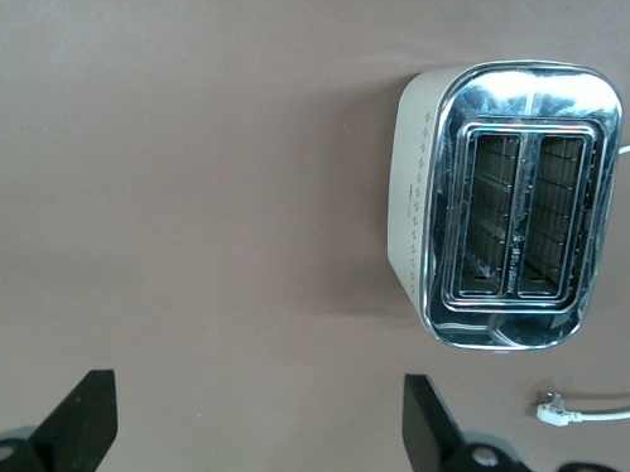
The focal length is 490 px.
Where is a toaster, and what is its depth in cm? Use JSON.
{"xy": [504, 157], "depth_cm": 40.4}
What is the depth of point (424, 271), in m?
0.42
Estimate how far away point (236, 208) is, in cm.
58.3
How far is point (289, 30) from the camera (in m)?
0.54
